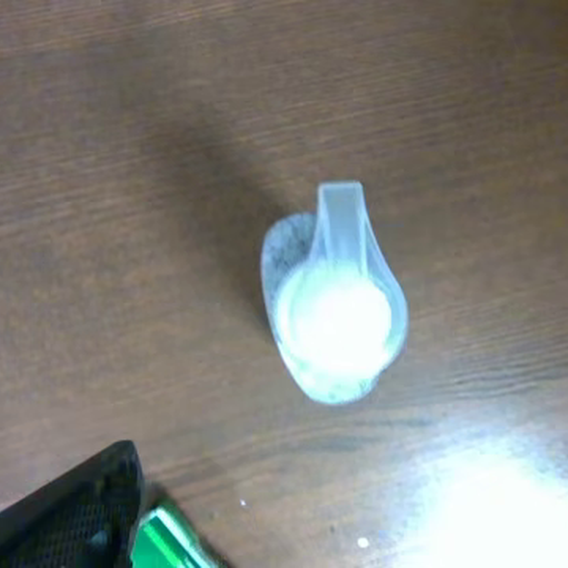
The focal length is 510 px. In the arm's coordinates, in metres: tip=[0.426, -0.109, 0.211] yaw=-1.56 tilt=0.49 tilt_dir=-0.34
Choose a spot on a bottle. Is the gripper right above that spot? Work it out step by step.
Bottle: pixel (330, 286)
Going straight down, the gripper lands at: (286, 349)
Offset right in the image ≈ 0.004 m
Offset up in the image ≈ 0.035 m
Image right, in the arm's axes = (cos(yaw), sin(yaw)) = (cos(-1.56), sin(-1.56)) = (0.011, -1.000)
Image up, in the arm's axes = (-sin(yaw), cos(yaw)) = (1.000, 0.011)
Move = offset right × image right + offset up × image up = 0.004 × (0.011, -1.000) + 0.035 × (1.000, 0.011) = (0.035, -0.004) m
Target = tip + move = (0.426, -0.109) + (0.035, -0.004) = (0.461, -0.113) m
Length of the move = √(0.035² + (-0.004)²) = 0.035 m
Lined up (within 0.02 m)? 0.035 ≥ 0.02, so no
